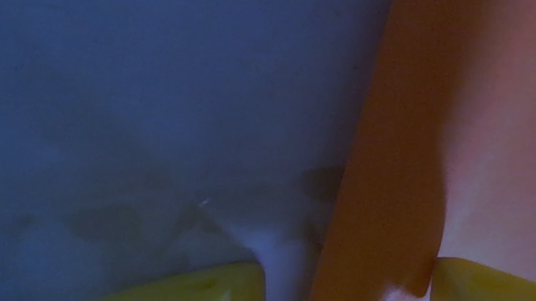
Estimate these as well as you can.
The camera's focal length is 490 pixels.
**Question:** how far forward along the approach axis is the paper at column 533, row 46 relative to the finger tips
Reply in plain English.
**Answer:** 0.7 in along the approach axis.

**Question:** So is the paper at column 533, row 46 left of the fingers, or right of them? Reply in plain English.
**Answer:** I'd say right.

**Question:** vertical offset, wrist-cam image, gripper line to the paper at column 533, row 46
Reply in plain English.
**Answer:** 1.6 in up.

